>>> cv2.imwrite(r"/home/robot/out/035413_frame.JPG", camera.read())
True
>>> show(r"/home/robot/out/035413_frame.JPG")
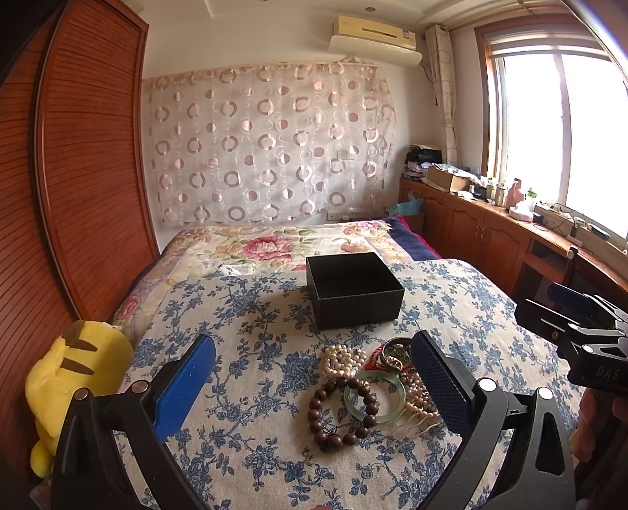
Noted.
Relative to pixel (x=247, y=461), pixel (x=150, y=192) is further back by 1.70 metres.
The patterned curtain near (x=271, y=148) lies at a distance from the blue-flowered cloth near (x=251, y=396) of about 2.07 metres.
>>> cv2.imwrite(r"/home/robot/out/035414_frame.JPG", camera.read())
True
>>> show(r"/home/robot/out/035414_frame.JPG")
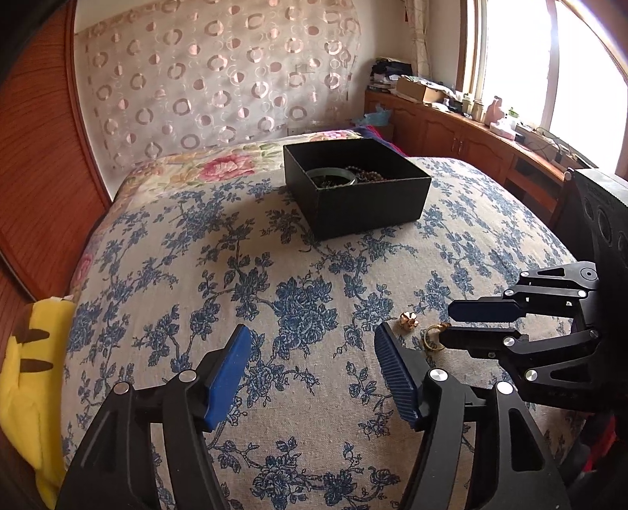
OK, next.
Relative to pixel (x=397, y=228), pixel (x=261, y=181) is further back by 0.07 metres.
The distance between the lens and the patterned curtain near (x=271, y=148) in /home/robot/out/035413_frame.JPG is 1.96 metres.
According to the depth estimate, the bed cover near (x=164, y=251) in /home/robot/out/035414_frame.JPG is 0.23 metres from the camera.
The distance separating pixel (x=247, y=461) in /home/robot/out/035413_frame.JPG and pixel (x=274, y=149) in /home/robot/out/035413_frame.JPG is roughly 2.15 metres.
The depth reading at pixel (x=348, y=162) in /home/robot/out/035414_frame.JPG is 0.32 metres.
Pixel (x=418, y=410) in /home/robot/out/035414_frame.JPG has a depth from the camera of 0.06 metres.
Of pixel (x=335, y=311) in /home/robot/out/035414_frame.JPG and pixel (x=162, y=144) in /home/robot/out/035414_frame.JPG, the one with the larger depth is pixel (x=162, y=144) in /home/robot/out/035414_frame.JPG.
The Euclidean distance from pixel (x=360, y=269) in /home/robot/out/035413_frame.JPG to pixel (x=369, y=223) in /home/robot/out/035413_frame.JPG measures 1.22 metres.
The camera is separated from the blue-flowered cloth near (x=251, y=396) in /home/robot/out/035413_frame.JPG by 0.23 metres.
